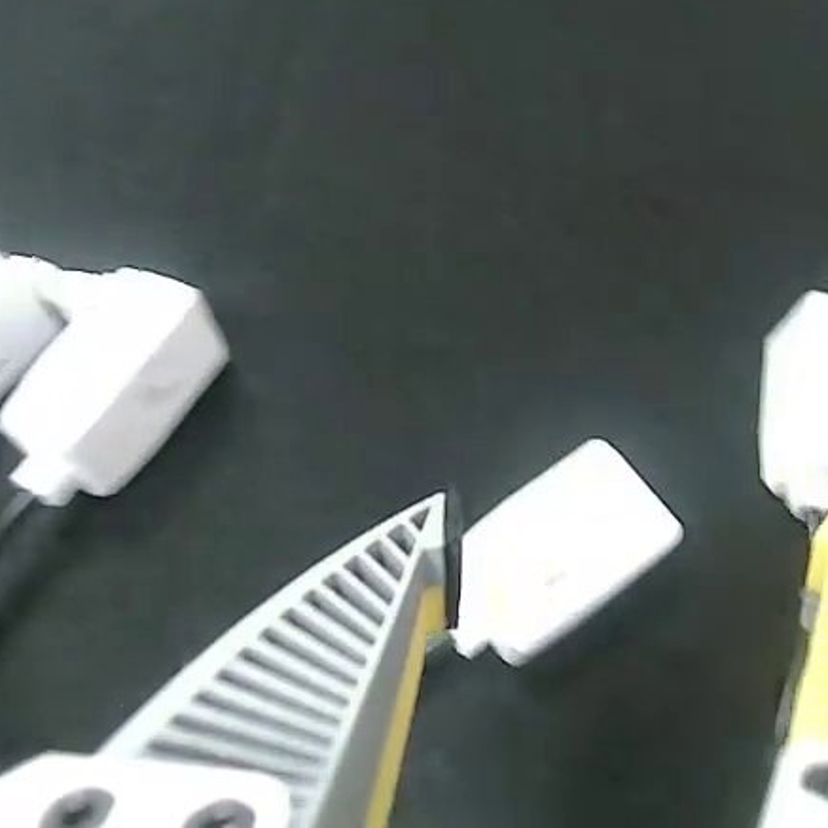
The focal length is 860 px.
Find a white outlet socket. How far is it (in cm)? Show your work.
Position in the image: (565, 554)
Opposite edges: (453, 633), (643, 482)
Apparent size = sqrt((643 - 453)^2 + (633 - 482)^2) = 243 px
Physical size ≈ 5.7 cm
Distance = focal length * physical size / apparent size = 860 * 5.7 / 243 = 20.2 cm
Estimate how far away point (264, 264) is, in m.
0.25
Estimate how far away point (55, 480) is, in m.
0.19
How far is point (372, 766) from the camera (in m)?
0.09
